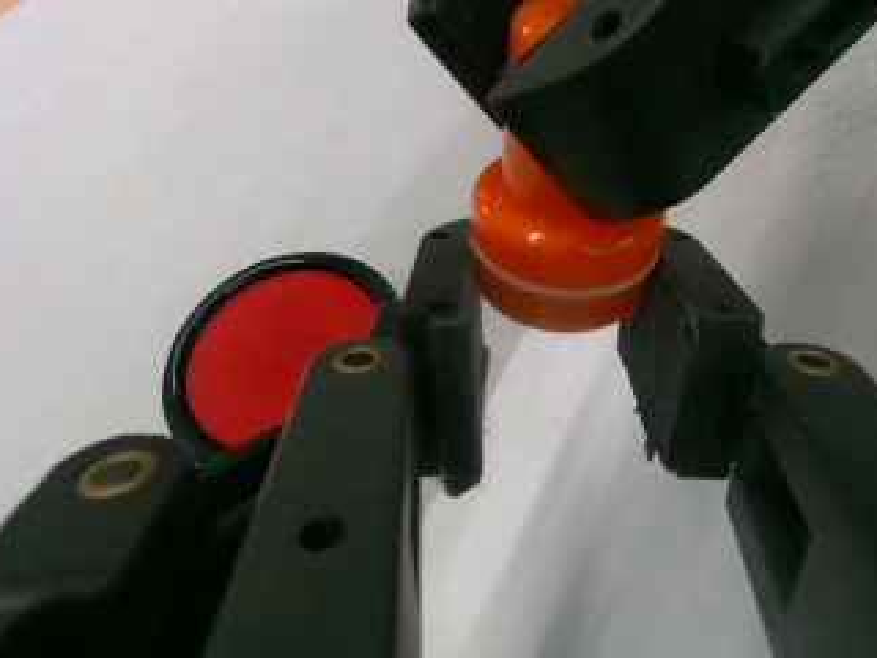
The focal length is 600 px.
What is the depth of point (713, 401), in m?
0.080
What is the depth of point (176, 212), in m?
0.211
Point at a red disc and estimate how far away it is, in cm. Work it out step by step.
Location: (305, 308)
Endpoints: (196, 421), (339, 274)
Size in the image = sqrt((339 - 196)^2 + (421 - 274)^2) = 205 px
True size ≈ 5.5 cm
Depth = focal length * true size / size in the image = 600 * 5.5 / 205 = 16.1 cm
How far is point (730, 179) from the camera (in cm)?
19.5
